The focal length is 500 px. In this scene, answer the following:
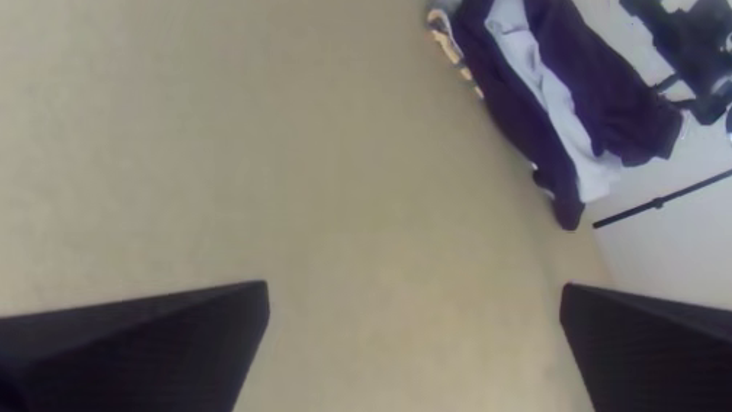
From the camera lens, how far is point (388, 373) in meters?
0.326

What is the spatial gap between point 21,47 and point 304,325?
227 millimetres

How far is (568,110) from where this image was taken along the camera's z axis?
21.50 inches

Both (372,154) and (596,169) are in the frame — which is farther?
(596,169)

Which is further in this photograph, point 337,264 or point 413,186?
point 413,186

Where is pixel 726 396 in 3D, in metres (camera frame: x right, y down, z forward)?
(0.048, 0.028, 0.052)

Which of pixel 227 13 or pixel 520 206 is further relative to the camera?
pixel 520 206

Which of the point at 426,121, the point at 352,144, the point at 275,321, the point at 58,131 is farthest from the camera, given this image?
the point at 426,121

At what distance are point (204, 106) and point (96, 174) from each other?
0.087 m

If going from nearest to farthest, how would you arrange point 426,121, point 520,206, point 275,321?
point 275,321, point 426,121, point 520,206

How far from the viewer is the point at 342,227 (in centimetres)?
34.3

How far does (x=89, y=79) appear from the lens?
0.239 metres

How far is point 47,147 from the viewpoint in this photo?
212 millimetres

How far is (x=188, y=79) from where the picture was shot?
0.948ft

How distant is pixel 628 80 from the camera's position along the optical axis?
0.520m

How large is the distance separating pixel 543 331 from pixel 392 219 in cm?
23.5

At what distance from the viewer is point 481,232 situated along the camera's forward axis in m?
0.469

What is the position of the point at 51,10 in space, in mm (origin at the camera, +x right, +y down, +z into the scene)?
(-182, -106, 228)

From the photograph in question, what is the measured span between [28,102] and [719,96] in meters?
0.568

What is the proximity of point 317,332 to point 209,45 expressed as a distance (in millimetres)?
197

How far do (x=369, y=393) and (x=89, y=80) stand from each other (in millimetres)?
251

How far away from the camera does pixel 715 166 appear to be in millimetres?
1169

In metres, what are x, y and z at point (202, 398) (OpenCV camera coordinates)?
(-0.030, 0.035, 0.082)
